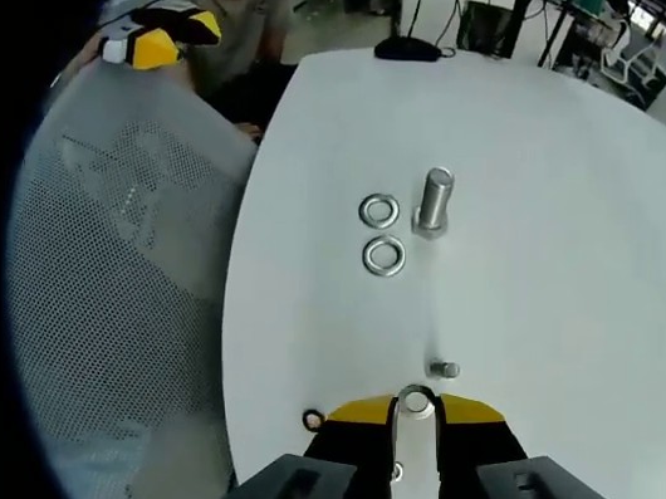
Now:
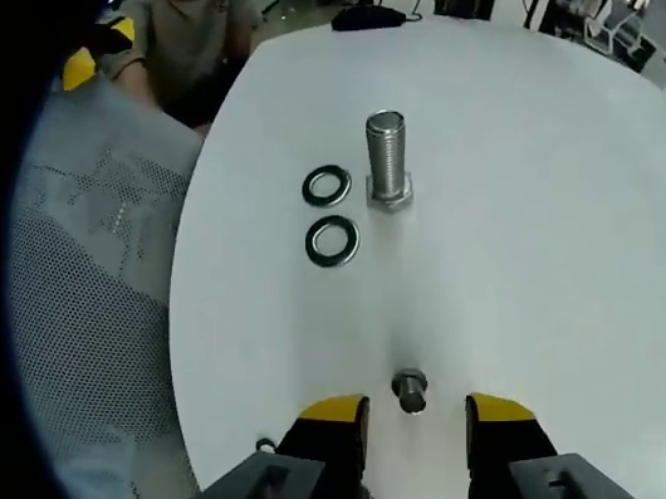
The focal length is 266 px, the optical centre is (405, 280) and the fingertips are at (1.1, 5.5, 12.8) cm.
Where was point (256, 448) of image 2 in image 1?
[302, 419]
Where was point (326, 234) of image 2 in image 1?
[378, 250]
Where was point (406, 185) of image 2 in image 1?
[444, 218]
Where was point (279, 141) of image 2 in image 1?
[334, 162]
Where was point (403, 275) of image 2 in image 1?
[437, 289]
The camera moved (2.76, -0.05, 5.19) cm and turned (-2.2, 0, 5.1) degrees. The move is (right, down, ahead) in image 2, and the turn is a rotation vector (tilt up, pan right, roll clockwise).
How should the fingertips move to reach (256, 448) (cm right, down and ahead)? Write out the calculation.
In image 1: (302, 419)
Lens distortion: too large to triangulate
Estimated depth: about 13.1 cm
Right of the camera: about -10.0 cm
Down from the camera: about 11.2 cm
From the fingertips = (right, down, depth) - fingertips = (-10.0, 11.2, 13.1) - (1.1, 5.5, 12.8) = (-11.1, 5.7, 0.3) cm
If I closed now, would that point be between the fingertips? no
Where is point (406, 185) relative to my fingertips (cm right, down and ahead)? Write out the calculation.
In image 1: (444, 218)
Lens distortion: small
Corrected for the turn = (444, 218) rotated by (2.2, 0, -5.1) degrees = (438, 204)
Disparity in x = 438 - 406 = 32 px
Pixels from centre = 438 - 405 = 33 px
Depth = (focal length * move right - pixels from centre * move ahead) / disparity = (266 * 2.76 - 33 * 5.19) / 32 = (734.16 - 171.27) / 32 = 562.89 / 32 = 17.6 cm
Right of the camera: about 0.0 cm
Down from the camera: about -6.6 cm
From the fingertips = (right, down, depth) - fingertips = (0.0, -6.6, 17.6) - (1.1, 5.5, 12.8) = (-1.1, -12.1, 4.8) cm
If I closed now, would that point be between the fingertips? no
